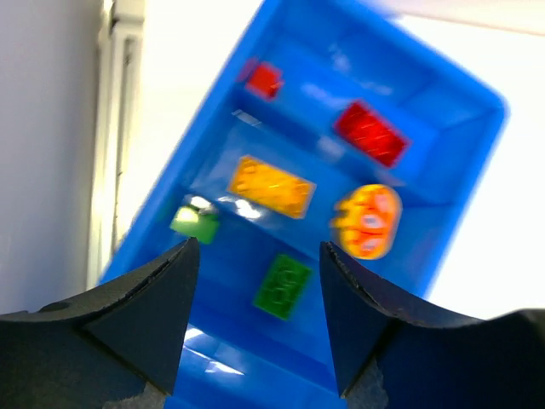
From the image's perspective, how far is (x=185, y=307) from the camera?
0.126 metres

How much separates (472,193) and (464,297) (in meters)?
0.143

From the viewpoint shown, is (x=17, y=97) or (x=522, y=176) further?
(x=522, y=176)

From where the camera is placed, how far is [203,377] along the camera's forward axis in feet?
0.937

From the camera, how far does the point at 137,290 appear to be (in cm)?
8.8

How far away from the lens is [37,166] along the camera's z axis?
0.219 metres

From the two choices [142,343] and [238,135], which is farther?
[238,135]

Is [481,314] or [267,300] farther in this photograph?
[481,314]

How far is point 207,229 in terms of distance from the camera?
259 millimetres

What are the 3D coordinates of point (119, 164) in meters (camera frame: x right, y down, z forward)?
(-0.140, -0.039, 0.306)

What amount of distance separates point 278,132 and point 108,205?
169 millimetres

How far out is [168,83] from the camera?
0.293m

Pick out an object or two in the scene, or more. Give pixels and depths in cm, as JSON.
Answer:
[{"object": "bin", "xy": [464, 183], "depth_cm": 24.3}, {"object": "green brick", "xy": [283, 285], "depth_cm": 27.6}]

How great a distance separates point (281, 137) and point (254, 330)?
0.561 feet

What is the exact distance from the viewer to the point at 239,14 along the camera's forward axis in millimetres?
304

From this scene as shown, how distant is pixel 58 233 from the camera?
0.255 m

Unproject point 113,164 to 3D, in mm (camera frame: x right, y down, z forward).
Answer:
(-145, -39, 304)

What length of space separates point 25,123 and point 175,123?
0.374ft
